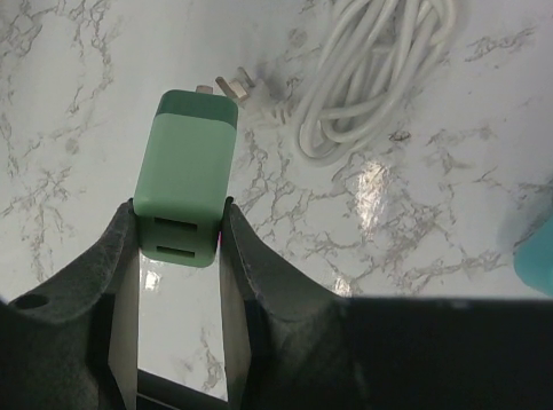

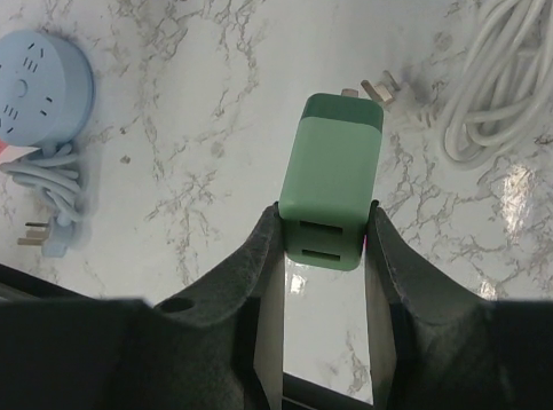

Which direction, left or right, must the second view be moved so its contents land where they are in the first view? left
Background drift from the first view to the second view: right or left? right
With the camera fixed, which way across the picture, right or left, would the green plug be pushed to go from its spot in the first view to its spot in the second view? right
